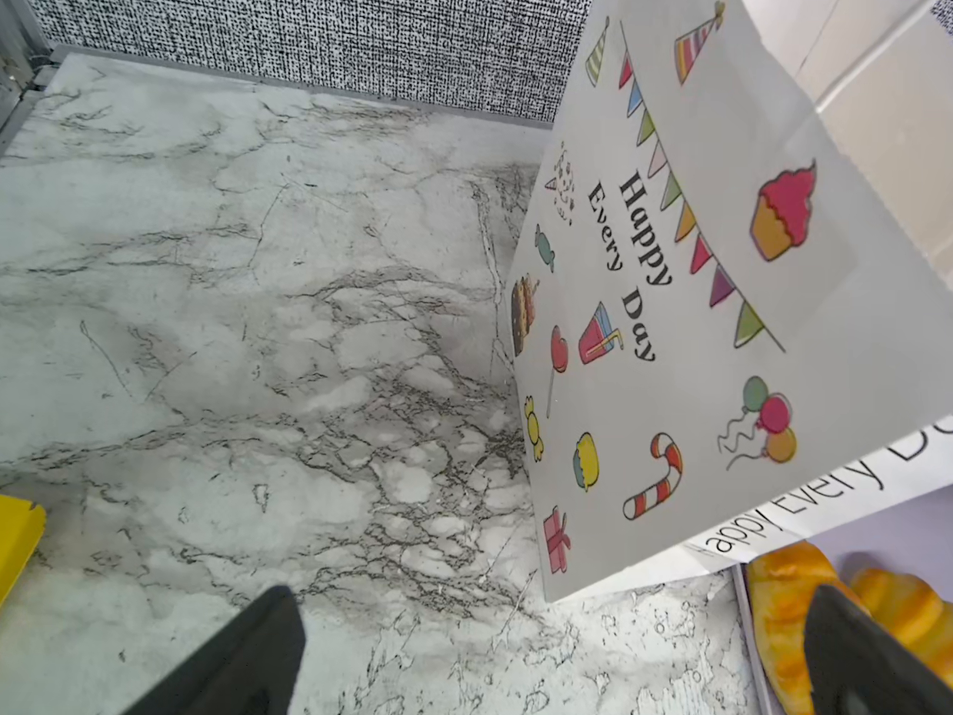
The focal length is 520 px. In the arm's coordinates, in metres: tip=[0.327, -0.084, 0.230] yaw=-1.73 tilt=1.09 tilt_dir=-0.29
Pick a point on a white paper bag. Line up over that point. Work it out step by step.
White paper bag: pixel (784, 284)
Going straight down, the gripper lands at: (439, 674)
Offset right in the image ≈ 0.060 m
Offset up in the image ≈ 0.071 m
Image right, in the arm's axes = (cos(yaw), sin(yaw)) = (cos(-1.73), sin(-1.73)) = (-0.159, -0.987)
Image up, in the arm's axes = (-sin(yaw), cos(yaw)) = (0.987, -0.159)
Move = offset right × image right + offset up × image up = 0.060 × (-0.159, -0.987) + 0.071 × (0.987, -0.159) = (0.061, -0.071) m
Goal = tip + move = (0.327, -0.084) + (0.061, -0.071) = (0.388, -0.155) m
Distance to move = √(0.061² + (-0.071)²) = 0.094 m
Already lined up (within 0.02 m)? 0.094 ≥ 0.02, so no
